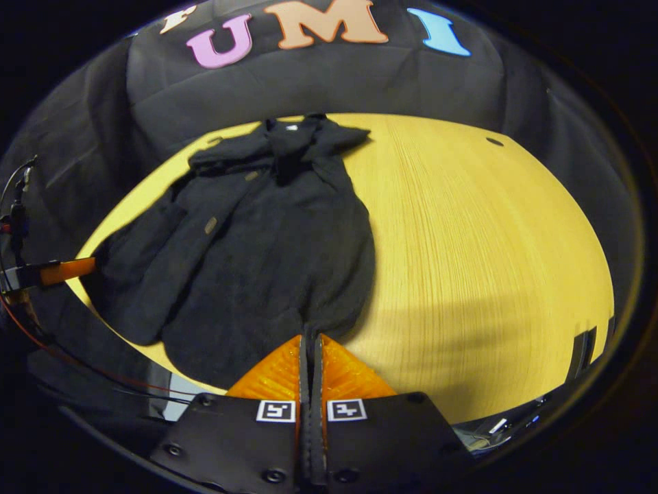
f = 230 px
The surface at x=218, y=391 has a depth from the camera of 0.114 m.
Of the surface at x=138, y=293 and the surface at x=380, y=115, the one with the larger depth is the surface at x=380, y=115.
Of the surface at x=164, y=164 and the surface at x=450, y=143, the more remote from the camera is the surface at x=164, y=164.
